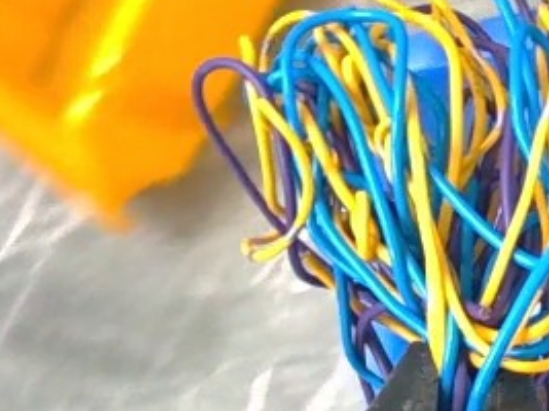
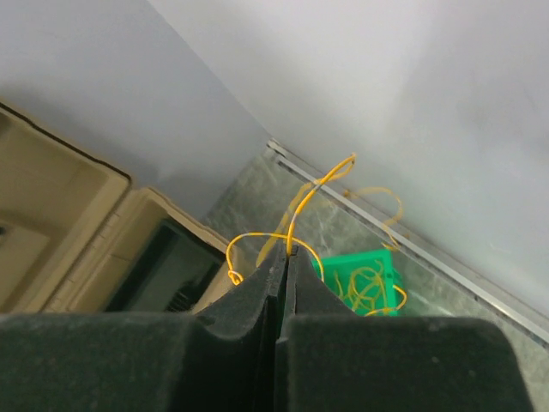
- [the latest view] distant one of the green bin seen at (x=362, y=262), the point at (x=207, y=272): The point at (x=207, y=272)
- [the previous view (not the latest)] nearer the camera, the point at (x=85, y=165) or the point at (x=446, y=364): The point at (x=446, y=364)
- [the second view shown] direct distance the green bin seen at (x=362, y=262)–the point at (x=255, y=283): 409 millimeters
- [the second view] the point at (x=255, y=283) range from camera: 98 millimeters
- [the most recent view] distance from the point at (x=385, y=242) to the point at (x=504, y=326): 191 millimeters
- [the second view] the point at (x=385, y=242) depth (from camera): 559 millimeters
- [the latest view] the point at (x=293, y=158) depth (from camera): 722 millimeters
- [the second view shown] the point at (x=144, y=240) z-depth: 618 millimeters
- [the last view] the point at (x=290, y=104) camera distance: 447 millimeters
